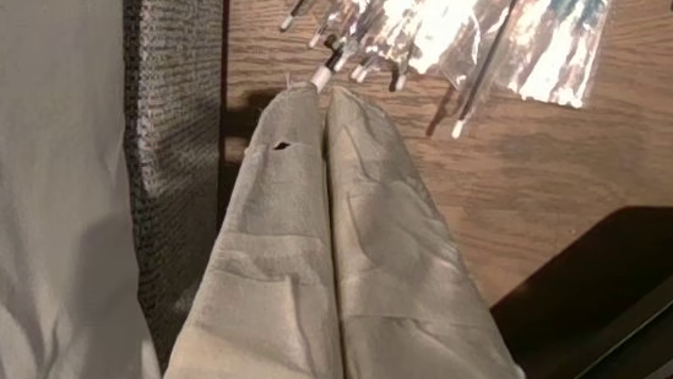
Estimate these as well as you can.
Operator: Compute the depth of the surface at (378, 30) in camera coordinates. Give it in meters. Round it. Return JSON.
Robot: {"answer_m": 0.60}
Operator: I want to know how far the surface at (452, 150) is from the camera. Give it in meters. Round it. Return JSON.
Robot: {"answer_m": 0.64}
Operator: How far does the camera sit from the surface at (555, 32) in meters? Round it. Return JSON.
Robot: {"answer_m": 0.62}
Operator: Could you estimate how far the surface at (467, 207) is from the camera in meters? Round it. Return JSON.
Robot: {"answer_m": 0.66}
Operator: What's the range from the camera to the surface at (581, 216) in meters? Round it. Return JSON.
Robot: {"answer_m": 0.66}
Operator: From where this photo was taken, how far away is the surface at (587, 160) in meters? Round it. Return JSON.
Robot: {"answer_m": 0.65}
